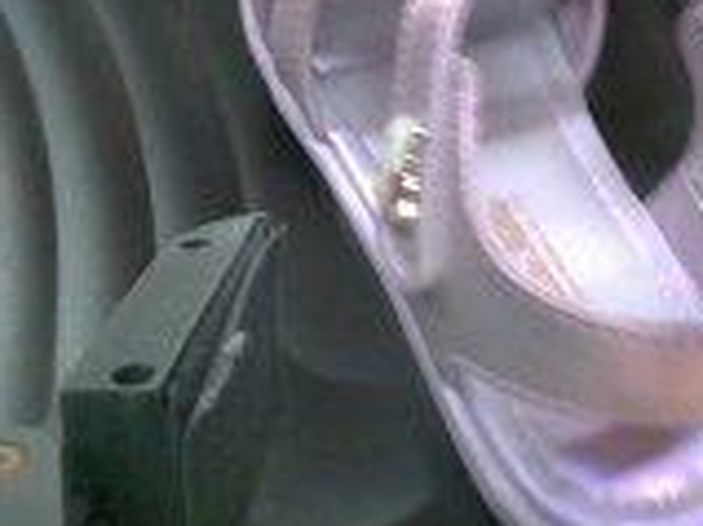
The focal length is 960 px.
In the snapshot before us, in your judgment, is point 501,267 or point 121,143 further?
point 121,143

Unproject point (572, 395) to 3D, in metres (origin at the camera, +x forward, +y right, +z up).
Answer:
(0.125, 0.029, -0.017)

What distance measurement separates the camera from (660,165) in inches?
8.10

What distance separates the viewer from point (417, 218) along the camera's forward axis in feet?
0.446

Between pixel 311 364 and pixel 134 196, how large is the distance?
5.6 centimetres

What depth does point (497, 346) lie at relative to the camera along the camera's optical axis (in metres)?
0.129

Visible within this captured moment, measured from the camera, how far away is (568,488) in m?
0.149

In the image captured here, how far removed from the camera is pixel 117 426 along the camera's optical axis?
7.4cm

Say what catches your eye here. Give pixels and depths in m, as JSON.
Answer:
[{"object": "lilac sandal", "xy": [528, 205], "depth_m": 0.180}]

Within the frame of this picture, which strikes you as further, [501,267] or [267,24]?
[267,24]

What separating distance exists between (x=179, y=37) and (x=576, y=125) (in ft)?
0.318

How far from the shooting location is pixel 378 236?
17.3cm

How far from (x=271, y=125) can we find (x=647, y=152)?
8.4 cm

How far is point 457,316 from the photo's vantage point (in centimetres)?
13.3

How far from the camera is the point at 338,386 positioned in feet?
0.581

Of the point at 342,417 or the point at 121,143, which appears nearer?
the point at 342,417

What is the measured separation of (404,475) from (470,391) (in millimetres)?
20

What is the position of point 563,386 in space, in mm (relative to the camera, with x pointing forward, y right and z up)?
(125, 28, -16)
